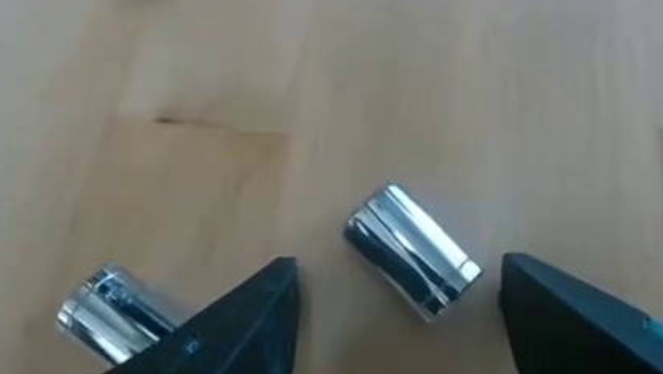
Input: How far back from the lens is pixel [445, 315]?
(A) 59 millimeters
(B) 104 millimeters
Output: (B)
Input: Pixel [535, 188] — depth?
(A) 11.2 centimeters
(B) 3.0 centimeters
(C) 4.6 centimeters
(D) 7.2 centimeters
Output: (A)
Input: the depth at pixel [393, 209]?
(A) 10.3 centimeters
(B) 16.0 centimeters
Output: (A)
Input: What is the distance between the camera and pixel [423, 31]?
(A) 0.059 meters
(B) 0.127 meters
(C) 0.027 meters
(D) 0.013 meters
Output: (B)
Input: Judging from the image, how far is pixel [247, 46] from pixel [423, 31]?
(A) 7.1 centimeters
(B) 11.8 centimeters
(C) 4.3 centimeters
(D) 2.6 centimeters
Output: (C)
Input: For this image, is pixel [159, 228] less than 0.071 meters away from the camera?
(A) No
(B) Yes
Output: (A)
